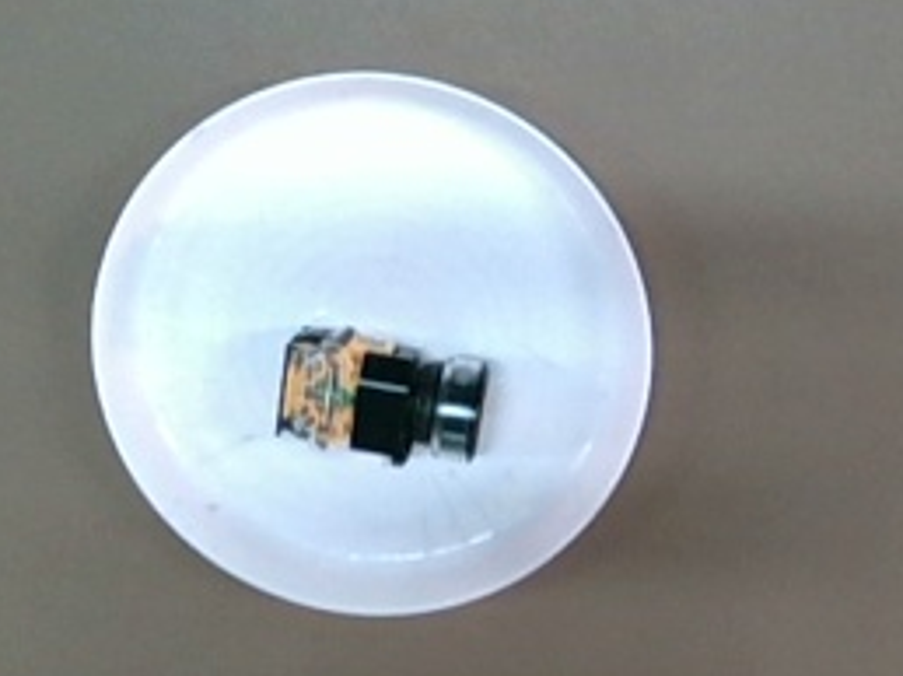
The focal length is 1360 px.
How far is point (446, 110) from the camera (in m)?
0.439
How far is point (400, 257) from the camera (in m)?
0.459
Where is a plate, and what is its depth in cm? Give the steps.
Position in the image: (397, 208)
Edges: (92, 345), (649, 345)
Apparent size = 649 - 92 = 557 px
Actual size ~ 18.5 cm
Depth = focal length * actual size / apparent size = 1360 * 18.5 / 557 = 45.2 cm
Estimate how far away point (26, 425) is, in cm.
47.1
